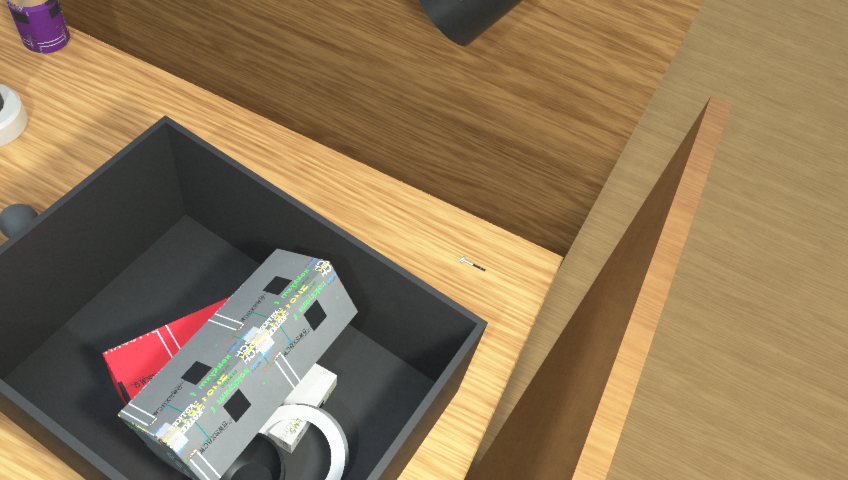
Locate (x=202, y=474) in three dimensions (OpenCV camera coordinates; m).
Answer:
(-0.182, 0.193, 0.628)

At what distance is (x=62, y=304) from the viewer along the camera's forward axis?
2.664 feet

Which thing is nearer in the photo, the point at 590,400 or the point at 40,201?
the point at 590,400

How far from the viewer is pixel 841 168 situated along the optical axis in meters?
2.287

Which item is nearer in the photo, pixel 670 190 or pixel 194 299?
pixel 670 190

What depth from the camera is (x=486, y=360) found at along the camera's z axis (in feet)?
2.892

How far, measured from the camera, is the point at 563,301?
1.903m

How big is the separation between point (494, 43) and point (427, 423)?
0.477m

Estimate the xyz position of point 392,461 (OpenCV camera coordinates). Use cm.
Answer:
(-2.7, 18.8, 64.7)

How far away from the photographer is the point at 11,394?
62.1 cm

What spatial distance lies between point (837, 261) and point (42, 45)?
6.506 feet

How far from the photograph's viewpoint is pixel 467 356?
72.2 cm

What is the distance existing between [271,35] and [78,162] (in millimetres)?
333

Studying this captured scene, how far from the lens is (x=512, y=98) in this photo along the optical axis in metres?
1.002

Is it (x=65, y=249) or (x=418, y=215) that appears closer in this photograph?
(x=65, y=249)

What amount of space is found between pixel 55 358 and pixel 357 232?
1.201 ft

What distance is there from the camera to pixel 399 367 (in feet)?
2.819

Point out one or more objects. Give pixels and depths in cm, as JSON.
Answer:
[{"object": "box", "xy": [241, 365], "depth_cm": 64.2}]
